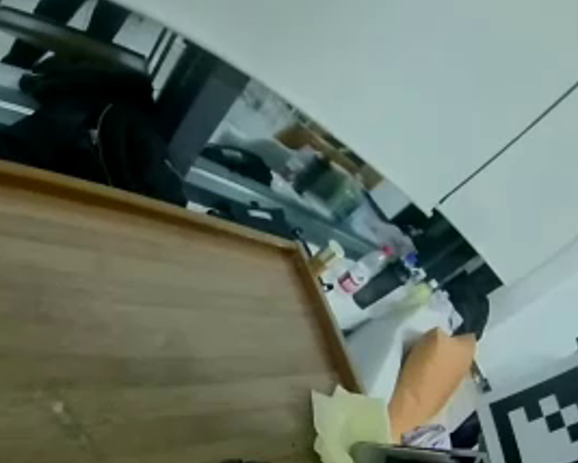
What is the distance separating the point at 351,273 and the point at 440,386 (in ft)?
1.501

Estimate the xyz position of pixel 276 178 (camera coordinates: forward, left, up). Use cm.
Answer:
(139.1, 5.2, 22.3)

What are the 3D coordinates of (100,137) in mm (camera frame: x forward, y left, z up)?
(541, 333, 185)

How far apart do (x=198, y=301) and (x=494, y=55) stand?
2.989 feet

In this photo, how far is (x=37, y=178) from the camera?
196 mm

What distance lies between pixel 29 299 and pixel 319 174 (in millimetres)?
1399

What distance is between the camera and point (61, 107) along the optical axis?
51.4 cm

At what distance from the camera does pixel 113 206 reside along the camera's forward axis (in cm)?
24.1

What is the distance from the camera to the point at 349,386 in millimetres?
290

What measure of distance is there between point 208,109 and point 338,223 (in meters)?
0.917

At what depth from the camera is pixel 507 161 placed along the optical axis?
1084 millimetres

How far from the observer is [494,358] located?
267.7cm

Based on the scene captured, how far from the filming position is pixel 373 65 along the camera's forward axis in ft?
2.193

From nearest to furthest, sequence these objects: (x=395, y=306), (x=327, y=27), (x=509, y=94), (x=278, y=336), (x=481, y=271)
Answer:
(x=278, y=336) → (x=327, y=27) → (x=509, y=94) → (x=395, y=306) → (x=481, y=271)

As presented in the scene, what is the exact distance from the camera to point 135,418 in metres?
0.151

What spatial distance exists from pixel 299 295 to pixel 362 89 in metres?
0.536

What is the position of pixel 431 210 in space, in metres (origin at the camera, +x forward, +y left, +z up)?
(1.149, -0.501, 0.083)

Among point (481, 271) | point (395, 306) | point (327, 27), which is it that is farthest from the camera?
point (481, 271)

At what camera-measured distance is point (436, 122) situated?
2.765 ft

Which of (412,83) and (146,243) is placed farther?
(412,83)

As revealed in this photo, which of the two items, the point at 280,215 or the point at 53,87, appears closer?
the point at 53,87

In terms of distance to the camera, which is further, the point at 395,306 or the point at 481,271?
the point at 481,271

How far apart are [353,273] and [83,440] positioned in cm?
95.3
